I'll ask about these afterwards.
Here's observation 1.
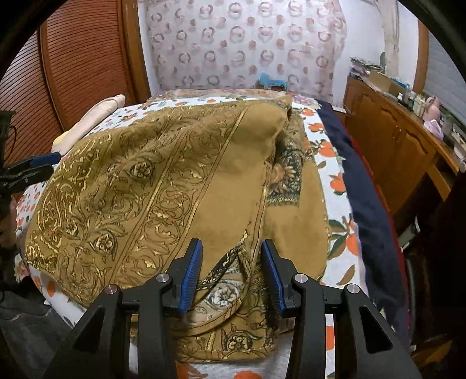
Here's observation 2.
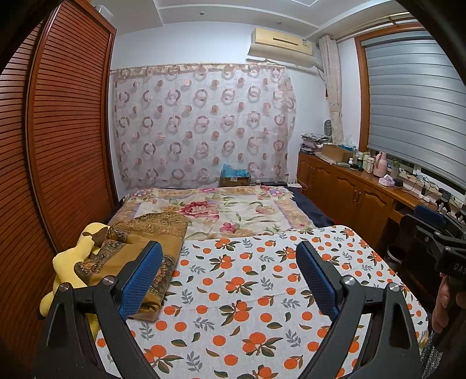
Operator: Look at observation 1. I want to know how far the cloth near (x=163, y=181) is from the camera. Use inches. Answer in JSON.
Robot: {"answer_in": 6.0}
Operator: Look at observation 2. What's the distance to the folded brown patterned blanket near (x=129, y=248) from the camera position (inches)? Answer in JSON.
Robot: {"answer_in": 13.2}
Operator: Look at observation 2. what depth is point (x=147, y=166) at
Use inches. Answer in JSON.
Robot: {"answer_in": 76.7}
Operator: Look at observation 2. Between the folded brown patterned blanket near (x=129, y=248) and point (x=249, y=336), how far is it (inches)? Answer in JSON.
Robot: {"answer_in": 11.4}
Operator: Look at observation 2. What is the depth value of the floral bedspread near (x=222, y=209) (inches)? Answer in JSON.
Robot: {"answer_in": 44.3}
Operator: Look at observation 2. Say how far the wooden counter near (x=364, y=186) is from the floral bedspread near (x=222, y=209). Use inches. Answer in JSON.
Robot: {"answer_in": 45.8}
